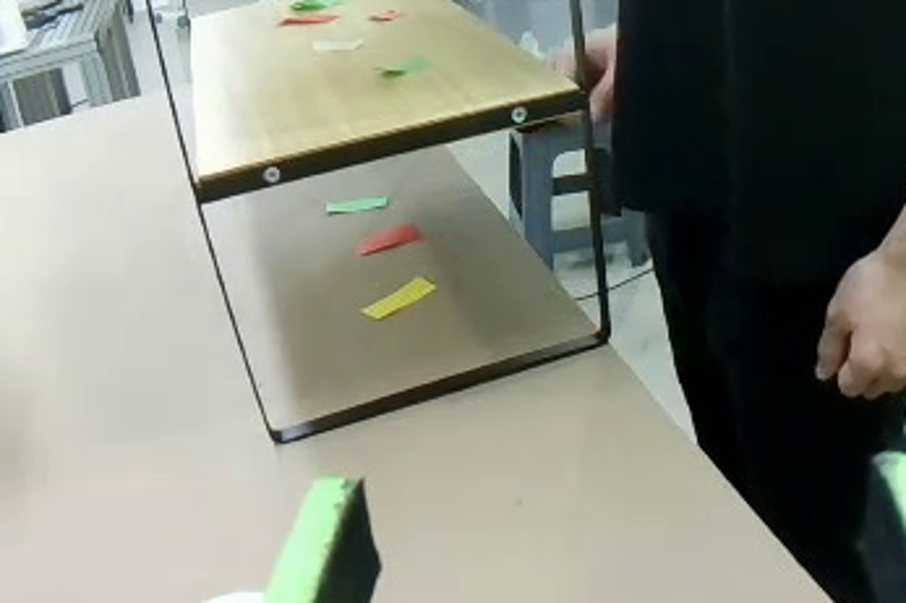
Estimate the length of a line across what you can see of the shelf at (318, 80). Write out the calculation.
True size: about 20.5 cm
Edges: (192, 111), (507, 36)
Size in pixels = sqrt((507 - 192)^2 + (111 - 36)^2) = 324 px
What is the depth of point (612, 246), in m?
2.544
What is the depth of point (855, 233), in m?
0.605
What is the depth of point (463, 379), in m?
0.539
